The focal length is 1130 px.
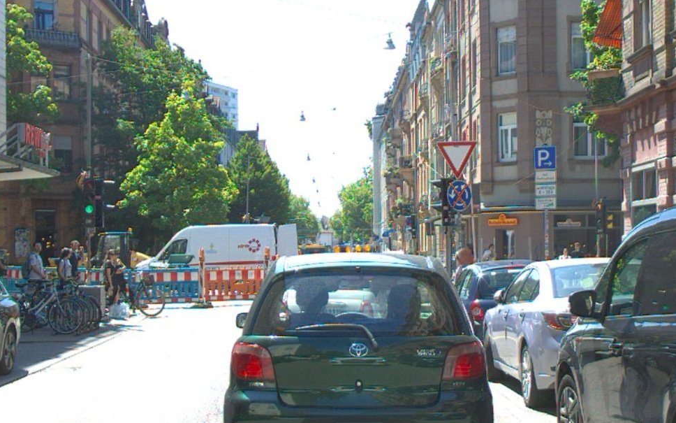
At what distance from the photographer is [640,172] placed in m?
24.0

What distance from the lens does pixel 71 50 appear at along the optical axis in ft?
196

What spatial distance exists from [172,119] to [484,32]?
15.7m

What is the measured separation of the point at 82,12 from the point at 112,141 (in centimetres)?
788

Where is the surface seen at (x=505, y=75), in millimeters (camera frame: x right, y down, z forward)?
(7276, -5572, 48902)

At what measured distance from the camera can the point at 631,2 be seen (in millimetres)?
24736

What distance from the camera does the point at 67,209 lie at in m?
60.7

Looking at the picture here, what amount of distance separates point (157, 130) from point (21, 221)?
1102cm

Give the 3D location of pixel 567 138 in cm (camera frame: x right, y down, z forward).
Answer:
(975, -292, 4783)

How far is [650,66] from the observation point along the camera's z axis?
2314cm

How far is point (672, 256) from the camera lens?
22.0 ft

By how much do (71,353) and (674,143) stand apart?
12.0m

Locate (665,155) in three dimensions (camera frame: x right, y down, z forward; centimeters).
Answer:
(653, -106, 2242)

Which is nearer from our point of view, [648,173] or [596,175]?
[648,173]

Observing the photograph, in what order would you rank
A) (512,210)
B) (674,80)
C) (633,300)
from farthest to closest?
(512,210) > (674,80) > (633,300)

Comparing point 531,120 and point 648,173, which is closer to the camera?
point 648,173

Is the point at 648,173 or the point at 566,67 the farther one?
the point at 566,67

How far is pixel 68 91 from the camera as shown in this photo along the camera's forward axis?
200 feet

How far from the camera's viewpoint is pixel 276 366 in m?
6.60

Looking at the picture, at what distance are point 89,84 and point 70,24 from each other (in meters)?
3.81

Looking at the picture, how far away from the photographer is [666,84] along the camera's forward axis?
71.6ft

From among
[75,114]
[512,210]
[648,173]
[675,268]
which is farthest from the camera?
[75,114]

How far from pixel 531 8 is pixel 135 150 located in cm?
2436
